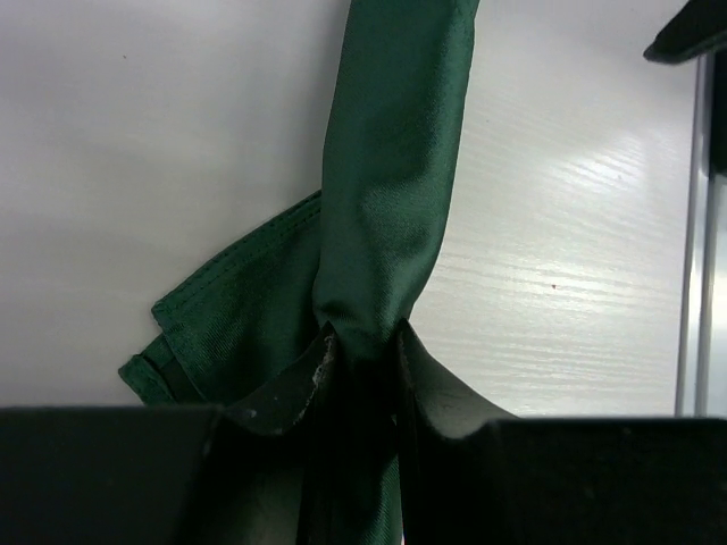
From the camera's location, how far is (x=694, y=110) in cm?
24.8

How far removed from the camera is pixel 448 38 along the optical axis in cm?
13.5

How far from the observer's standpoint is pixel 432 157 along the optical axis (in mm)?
134

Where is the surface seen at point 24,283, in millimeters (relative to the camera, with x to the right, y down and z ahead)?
(-96, 2, 122)

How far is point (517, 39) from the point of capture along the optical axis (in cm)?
19.8

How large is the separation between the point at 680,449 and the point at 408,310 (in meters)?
0.11

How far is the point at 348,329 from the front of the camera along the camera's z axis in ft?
0.42

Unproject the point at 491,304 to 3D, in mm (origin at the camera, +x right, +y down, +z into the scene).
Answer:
(51, 13, 186)

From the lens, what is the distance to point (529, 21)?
201 mm

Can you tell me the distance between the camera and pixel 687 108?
0.805ft

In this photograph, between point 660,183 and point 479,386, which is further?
point 660,183

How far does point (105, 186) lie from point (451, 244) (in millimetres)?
122

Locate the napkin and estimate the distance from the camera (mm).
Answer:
(386, 204), 130 mm

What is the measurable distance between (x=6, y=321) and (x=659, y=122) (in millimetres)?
294

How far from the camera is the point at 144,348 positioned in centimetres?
13.3

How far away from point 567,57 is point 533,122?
41mm

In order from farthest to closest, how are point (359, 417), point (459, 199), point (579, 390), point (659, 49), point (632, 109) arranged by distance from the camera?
point (632, 109), point (579, 390), point (459, 199), point (359, 417), point (659, 49)

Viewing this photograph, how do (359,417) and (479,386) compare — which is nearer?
(359,417)
